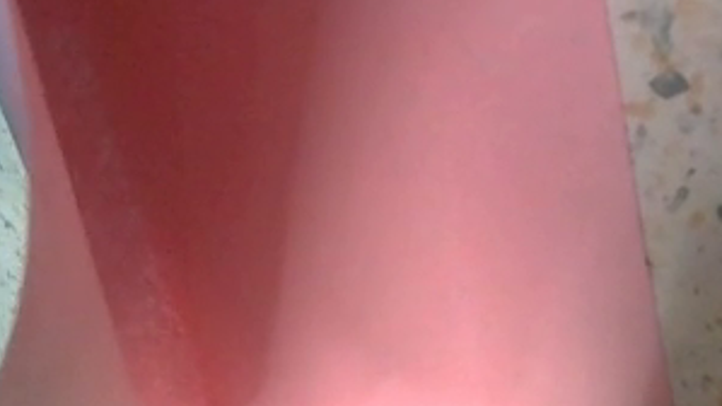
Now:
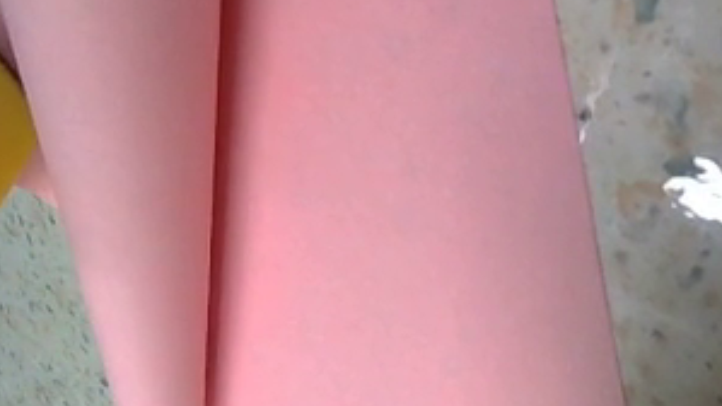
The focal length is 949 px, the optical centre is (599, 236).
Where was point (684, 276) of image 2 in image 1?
[671, 198]
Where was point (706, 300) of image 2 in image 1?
[692, 222]
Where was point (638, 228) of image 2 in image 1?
[626, 151]
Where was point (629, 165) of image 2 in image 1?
[617, 87]
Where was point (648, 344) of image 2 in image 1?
[637, 273]
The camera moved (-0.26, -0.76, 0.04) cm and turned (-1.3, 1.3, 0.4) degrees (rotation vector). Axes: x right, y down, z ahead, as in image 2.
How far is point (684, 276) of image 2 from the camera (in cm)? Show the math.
In image 1: (671, 198)
Lens distortion: small
Without the rotation = (671, 198) rotated by (1.3, -1.3, -0.4) degrees = (649, 176)
Shift in y = 176 - 276 = -100 px
Pixels from centre = 176 - 236 = -60 px
Depth = (focal length * move down - pixels from centre * move ahead) / shift = (949 * (-0.76) - (-60) * 0.04) / (-100) = (-721.24 - (-2.4)) / (-100) = -718.84 / (-100) = 7.2 cm
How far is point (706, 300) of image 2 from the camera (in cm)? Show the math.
In image 1: (692, 222)
Lens distortion: small
Without the rotation = (692, 222) rotated by (1.3, -1.3, -0.4) degrees = (670, 200)
Shift in y = 200 - 300 = -100 px
Pixels from centre = 200 - 236 = -36 px
Depth = (focal length * move down - pixels from centre * move ahead) / shift = (949 * (-0.76) - (-36) * 0.04) / (-100) = (-721.24 - (-1.44)) / (-100) = -719.8 / (-100) = 7.2 cm
